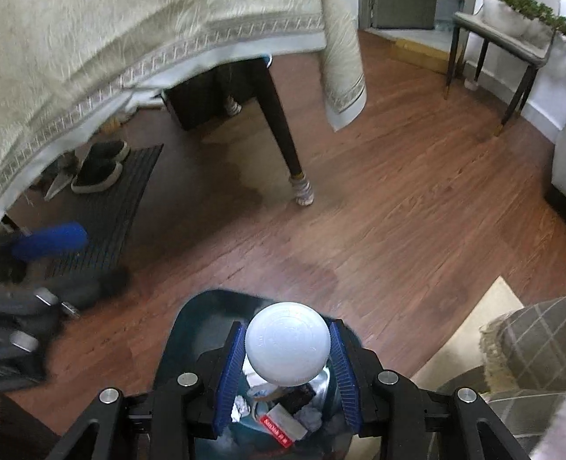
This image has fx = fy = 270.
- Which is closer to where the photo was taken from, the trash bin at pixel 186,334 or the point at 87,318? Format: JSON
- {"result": "trash bin at pixel 186,334"}
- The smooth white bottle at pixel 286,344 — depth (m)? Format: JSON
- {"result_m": 0.115}
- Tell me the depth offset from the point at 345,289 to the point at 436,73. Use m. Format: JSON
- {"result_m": 0.561}
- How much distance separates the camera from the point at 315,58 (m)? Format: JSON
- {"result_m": 1.247}
